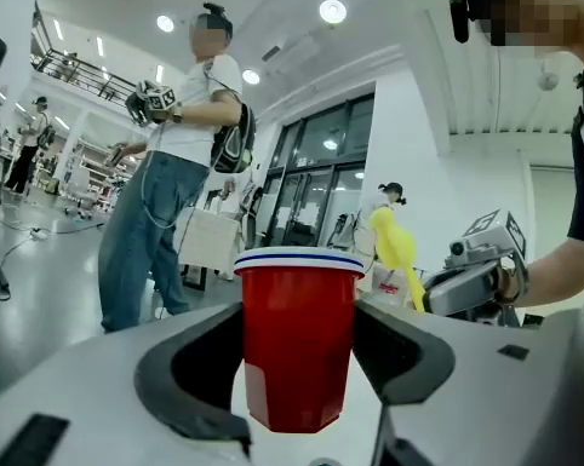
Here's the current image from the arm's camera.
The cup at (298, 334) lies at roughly 0.09 metres from the camera.
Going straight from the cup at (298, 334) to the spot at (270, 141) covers 6.25 metres.
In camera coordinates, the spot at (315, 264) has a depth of 0.09 metres.
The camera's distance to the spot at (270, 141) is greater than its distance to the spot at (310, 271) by 5.41 metres.
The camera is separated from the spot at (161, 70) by 3.75 metres.
